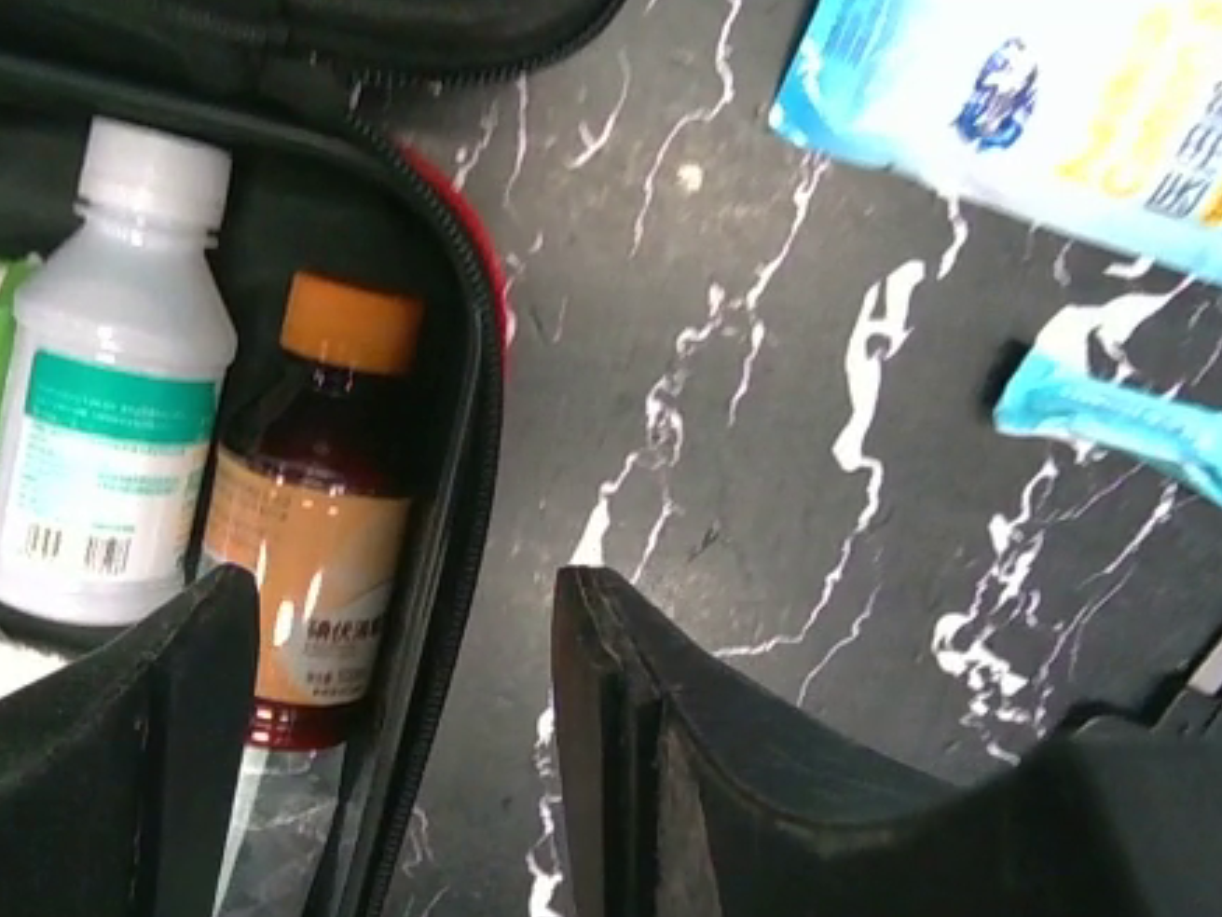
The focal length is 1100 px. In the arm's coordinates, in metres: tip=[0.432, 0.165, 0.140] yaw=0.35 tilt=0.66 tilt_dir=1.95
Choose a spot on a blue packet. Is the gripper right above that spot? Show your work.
Blue packet: pixel (1209, 448)
Where the gripper would land: (424, 457)
Gap right in the picture ~ 0.195 m
Gap up in the picture ~ -0.006 m
Picture right, in the arm's axes = (cos(yaw), sin(yaw)) = (cos(0.35), sin(0.35)) = (0.939, 0.343)
Picture up, in the arm's axes = (-sin(yaw), cos(yaw)) = (-0.343, 0.939)
Move = gap right * picture right + gap up * picture up = 0.195 * (0.939, 0.343) + (-0.006) * (-0.343, 0.939) = (0.185, 0.061) m
Target = tip + move = (0.432, 0.165) + (0.185, 0.061) = (0.617, 0.226) m
Distance to move = sqrt(0.185**2 + 0.061**2) = 0.195 m
Lined up (within 0.02 m)? 0.195 >= 0.02, so no
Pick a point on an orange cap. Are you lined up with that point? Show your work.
Orange cap: pixel (345, 325)
Where the gripper would land: (424, 457)
Gap right in the picture ~ -0.017 m
Gap up in the picture ~ 0.027 m
Picture right, in the arm's axes = (cos(yaw), sin(yaw)) = (cos(0.35), sin(0.35)) = (0.939, 0.343)
Picture up, in the arm's axes = (-sin(yaw), cos(yaw)) = (-0.343, 0.939)
Move = gap right * picture right + gap up * picture up = -0.017 * (0.939, 0.343) + 0.027 * (-0.343, 0.939) = (-0.025, 0.020) m
Target = tip + move = (0.432, 0.165) + (-0.025, 0.020) = (0.407, 0.185) m
Distance to move = sqrt((-0.025)**2 + 0.020**2) = 0.032 m
Lined up (within 0.02 m)? 0.032 >= 0.02, so no
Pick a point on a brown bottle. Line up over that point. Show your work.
Brown bottle: pixel (308, 507)
Where the gripper would land: (424, 457)
Gap right in the picture ~ -0.023 m
Gap up in the picture ~ -0.009 m
Picture right, in the arm's axes = (cos(yaw), sin(yaw)) = (cos(0.35), sin(0.35)) = (0.939, 0.343)
Picture up, in the arm's axes = (-sin(yaw), cos(yaw)) = (-0.343, 0.939)
Move = gap right * picture right + gap up * picture up = -0.023 * (0.939, 0.343) + (-0.009) * (-0.343, 0.939) = (-0.019, -0.016) m
Target = tip + move = (0.432, 0.165) + (-0.019, -0.016) = (0.413, 0.149) m
Distance to move = sqrt((-0.019)**2 + (-0.016)**2) = 0.025 m
Lined up before moving (within 0.02 m)? 0.025 >= 0.02, so no
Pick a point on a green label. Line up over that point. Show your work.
Green label: pixel (79, 395)
Where the gripper would land: (424, 457)
Gap right in the picture ~ -0.067 m
Gap up in the picture ~ 0.014 m
Picture right, in the arm's axes = (cos(yaw), sin(yaw)) = (cos(0.35), sin(0.35)) = (0.939, 0.343)
Picture up, in the arm's axes = (-sin(yaw), cos(yaw)) = (-0.343, 0.939)
Move = gap right * picture right + gap up * picture up = -0.067 * (0.939, 0.343) + 0.014 * (-0.343, 0.939) = (-0.068, -0.010) m
Target = tip + move = (0.432, 0.165) + (-0.068, -0.010) = (0.364, 0.155) m
Distance to move = sqrt((-0.068)**2 + (-0.010)**2) = 0.069 m
Lined up before moving (within 0.02 m)? 0.069 >= 0.02, so no
